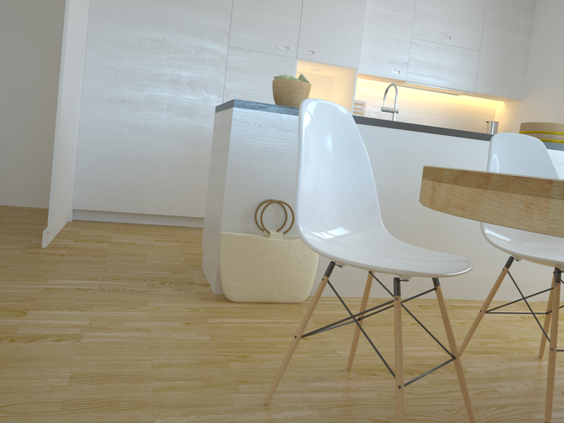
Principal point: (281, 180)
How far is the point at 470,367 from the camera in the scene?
182 cm

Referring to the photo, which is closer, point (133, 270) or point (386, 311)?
point (386, 311)

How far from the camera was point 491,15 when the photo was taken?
4983mm

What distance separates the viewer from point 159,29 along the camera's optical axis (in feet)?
12.8

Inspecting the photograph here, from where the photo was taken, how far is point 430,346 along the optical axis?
1.99 meters

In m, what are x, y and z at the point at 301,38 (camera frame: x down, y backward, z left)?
(-1.24, -4.24, -0.17)

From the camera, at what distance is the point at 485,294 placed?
2.82 meters

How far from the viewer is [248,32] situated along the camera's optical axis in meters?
4.11

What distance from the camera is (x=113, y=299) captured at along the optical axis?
2138mm

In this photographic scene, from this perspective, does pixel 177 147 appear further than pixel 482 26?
No

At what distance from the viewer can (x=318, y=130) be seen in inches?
59.0

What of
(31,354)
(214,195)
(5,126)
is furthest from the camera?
(5,126)

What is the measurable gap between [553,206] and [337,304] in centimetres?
194

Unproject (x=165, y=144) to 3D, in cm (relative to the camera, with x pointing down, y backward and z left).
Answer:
(-30, -400, 96)

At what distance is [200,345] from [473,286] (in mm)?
1737

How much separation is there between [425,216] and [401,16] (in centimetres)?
273

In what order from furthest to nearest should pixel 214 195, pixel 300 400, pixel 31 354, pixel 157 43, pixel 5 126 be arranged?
pixel 5 126, pixel 157 43, pixel 214 195, pixel 31 354, pixel 300 400

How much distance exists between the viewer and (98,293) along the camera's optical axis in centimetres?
220

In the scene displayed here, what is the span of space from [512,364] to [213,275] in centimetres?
138

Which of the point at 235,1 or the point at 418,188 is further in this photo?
the point at 235,1

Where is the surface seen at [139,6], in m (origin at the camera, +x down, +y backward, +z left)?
(-1.38, -3.85, 1.12)

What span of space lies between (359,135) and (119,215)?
2.93 meters

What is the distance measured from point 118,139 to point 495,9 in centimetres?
393
